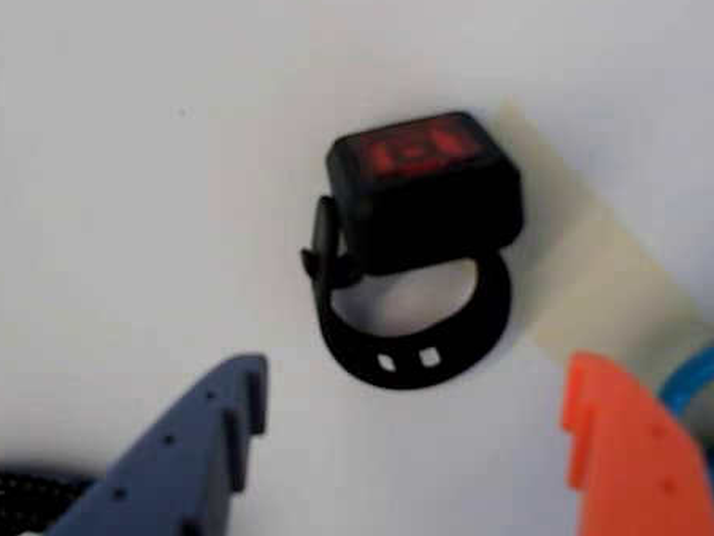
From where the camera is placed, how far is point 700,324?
0.305 m

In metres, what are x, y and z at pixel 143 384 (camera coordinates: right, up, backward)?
(-0.045, -0.025, -0.290)

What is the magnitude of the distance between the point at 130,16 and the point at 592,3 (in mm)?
89

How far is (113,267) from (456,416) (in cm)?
8.5

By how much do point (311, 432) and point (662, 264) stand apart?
0.277 ft

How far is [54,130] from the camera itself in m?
0.259

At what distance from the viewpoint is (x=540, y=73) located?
0.270m

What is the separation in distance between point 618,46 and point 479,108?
30 mm

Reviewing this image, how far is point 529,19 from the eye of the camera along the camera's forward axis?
26.5 centimetres

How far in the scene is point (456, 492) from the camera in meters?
0.318

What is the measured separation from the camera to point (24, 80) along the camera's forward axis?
0.832 feet

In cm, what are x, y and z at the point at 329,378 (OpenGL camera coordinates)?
(-0.6, -2.4, -29.7)

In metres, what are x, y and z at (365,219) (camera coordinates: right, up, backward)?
(0.002, 0.009, -0.242)

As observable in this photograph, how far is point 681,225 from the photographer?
29.3 cm

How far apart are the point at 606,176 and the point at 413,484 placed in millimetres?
85

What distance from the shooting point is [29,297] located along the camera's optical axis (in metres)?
0.276

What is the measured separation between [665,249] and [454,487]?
0.241 ft

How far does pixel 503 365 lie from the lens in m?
0.303
